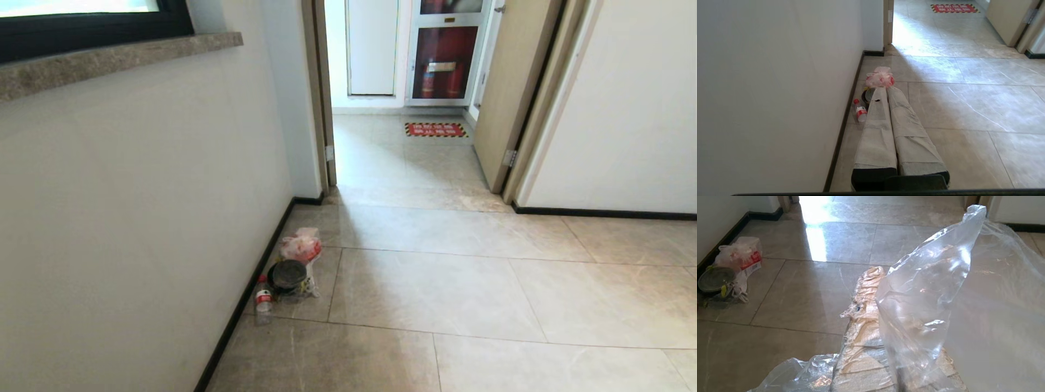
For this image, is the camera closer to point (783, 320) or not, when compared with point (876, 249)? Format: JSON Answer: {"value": true}
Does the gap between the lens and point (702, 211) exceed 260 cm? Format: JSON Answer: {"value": false}
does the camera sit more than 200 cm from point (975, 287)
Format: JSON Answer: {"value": false}
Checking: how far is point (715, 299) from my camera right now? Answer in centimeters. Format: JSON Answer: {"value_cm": 103.2}
